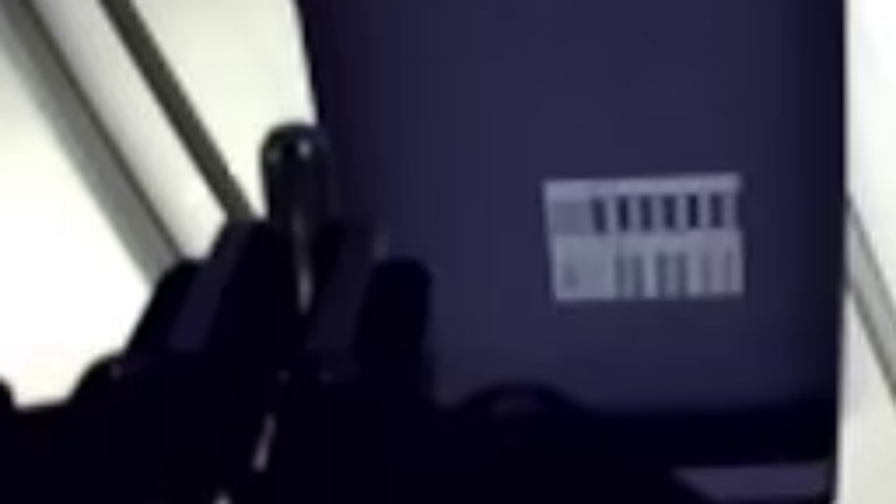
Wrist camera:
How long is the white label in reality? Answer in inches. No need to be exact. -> 2 inches
